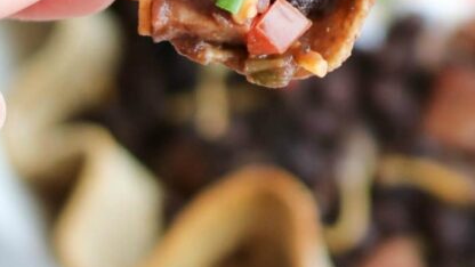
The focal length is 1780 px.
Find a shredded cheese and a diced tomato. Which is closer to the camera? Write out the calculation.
Shredded cheese: at (353, 195), depth: about 35.5 cm
Diced tomato: at (276, 30), depth: about 22.6 cm
Depths: 22.6 < 35.5
Answer: diced tomato
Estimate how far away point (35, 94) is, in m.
0.366
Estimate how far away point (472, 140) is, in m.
0.359
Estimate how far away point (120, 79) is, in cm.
38.5
